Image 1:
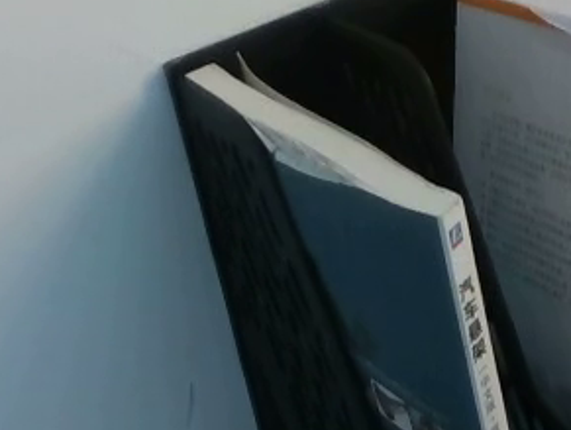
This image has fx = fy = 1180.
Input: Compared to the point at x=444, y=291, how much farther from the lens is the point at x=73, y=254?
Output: Approximately 0.140 m.
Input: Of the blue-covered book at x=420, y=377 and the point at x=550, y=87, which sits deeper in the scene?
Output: The point at x=550, y=87.
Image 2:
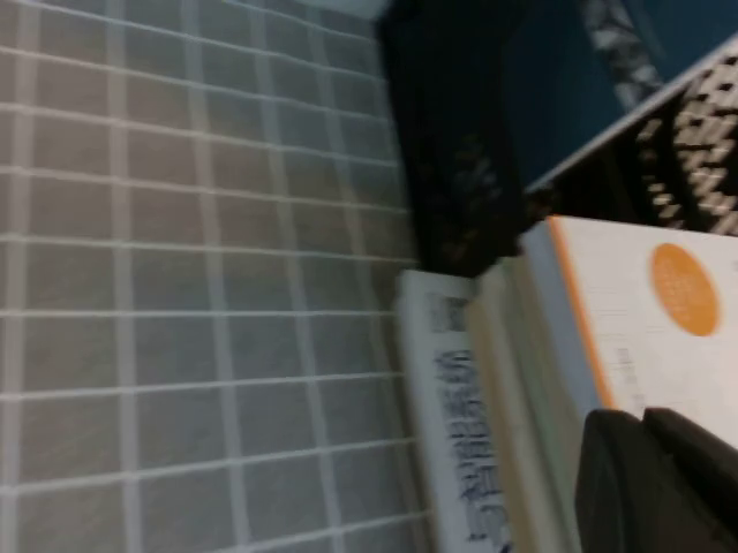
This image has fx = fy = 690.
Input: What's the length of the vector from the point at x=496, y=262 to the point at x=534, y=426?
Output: Approximately 0.124 m.
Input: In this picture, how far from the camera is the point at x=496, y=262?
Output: Approximately 0.419 m.
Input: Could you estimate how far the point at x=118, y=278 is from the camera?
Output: Approximately 0.366 m.
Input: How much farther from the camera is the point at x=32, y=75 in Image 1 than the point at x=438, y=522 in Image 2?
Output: 0.183 m.
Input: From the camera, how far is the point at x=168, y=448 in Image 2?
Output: Approximately 0.335 m.
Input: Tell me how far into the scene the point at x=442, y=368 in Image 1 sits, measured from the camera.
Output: Approximately 0.450 m.
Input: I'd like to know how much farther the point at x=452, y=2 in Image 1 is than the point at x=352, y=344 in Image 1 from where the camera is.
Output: Approximately 0.121 m.
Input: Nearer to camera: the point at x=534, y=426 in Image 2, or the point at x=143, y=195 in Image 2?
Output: The point at x=534, y=426 in Image 2.
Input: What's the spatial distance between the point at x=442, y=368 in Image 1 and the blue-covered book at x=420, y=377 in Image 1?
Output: Approximately 0.021 m.
